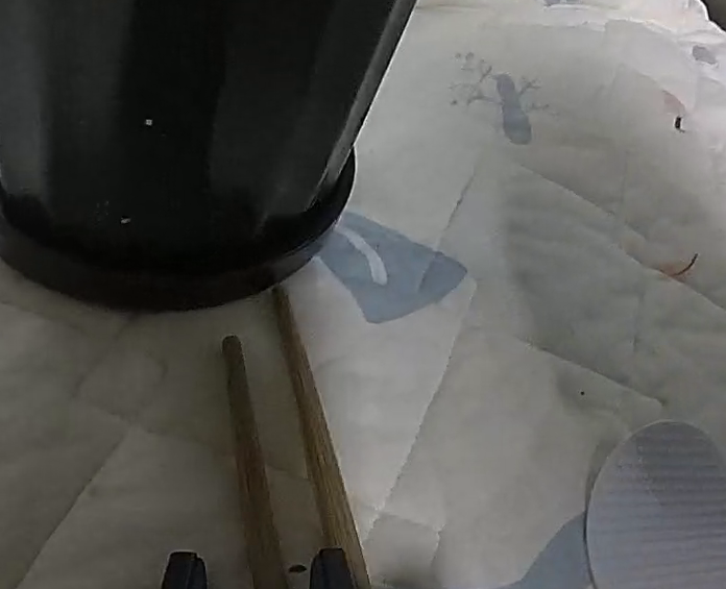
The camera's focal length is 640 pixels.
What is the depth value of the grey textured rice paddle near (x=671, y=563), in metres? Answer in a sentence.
The grey textured rice paddle near (x=671, y=563) appears at a camera distance of 0.157 m.
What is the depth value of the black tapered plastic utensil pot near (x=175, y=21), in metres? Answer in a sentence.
The black tapered plastic utensil pot near (x=175, y=21) appears at a camera distance of 0.094 m.
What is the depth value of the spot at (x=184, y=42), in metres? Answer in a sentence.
The spot at (x=184, y=42) appears at a camera distance of 0.098 m.
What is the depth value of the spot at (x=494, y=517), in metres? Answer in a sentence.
The spot at (x=494, y=517) appears at a camera distance of 0.149 m.
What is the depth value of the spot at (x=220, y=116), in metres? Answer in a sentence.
The spot at (x=220, y=116) appears at a camera distance of 0.114 m.
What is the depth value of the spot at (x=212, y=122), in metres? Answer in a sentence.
The spot at (x=212, y=122) appears at a camera distance of 0.114 m.
